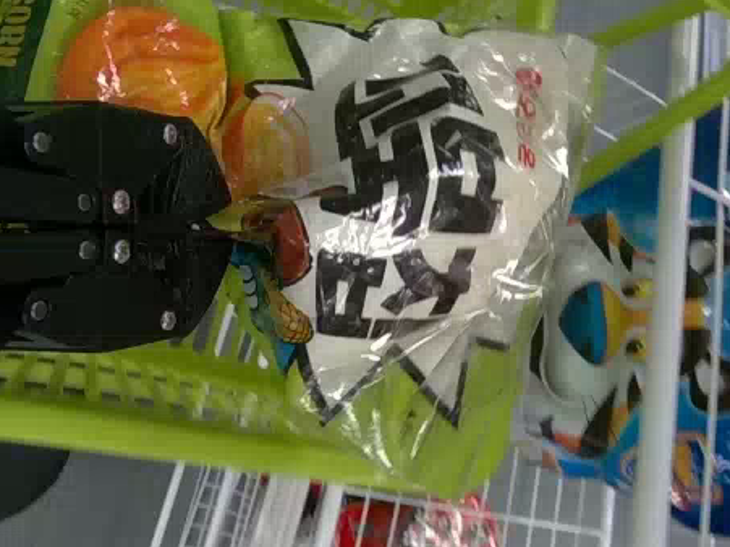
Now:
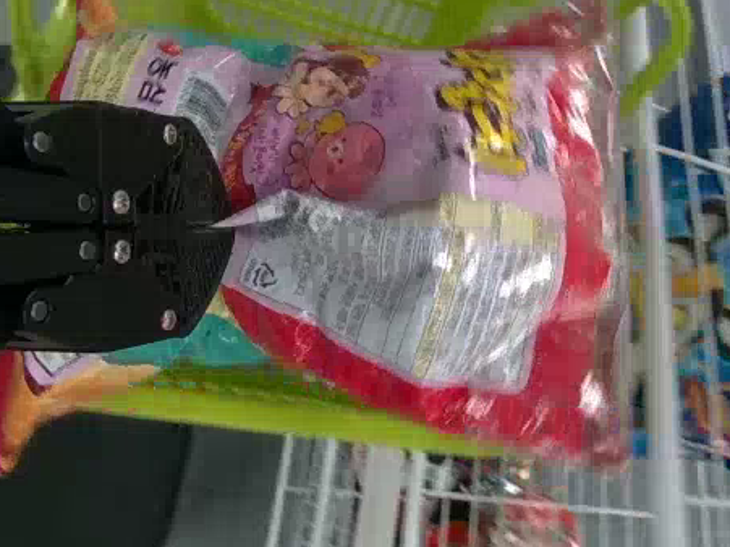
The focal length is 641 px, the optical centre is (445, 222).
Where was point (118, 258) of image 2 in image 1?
on the gripper
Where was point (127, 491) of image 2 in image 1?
hidden
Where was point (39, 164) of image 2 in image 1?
on the gripper
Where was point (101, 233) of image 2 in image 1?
on the gripper
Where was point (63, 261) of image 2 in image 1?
on the gripper
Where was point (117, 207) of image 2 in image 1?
on the gripper
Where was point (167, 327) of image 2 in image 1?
on the gripper
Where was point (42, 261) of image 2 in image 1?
on the gripper
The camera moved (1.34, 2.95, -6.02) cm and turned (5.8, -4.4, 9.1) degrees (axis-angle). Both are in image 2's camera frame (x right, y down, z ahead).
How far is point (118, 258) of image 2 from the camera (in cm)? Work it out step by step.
In image 1: it moves with the camera, so can't triangulate
Depth ≈ 13.0 cm
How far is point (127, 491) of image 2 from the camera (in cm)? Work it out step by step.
In image 1: hidden, so can't triangulate
Depth ≈ 66.4 cm
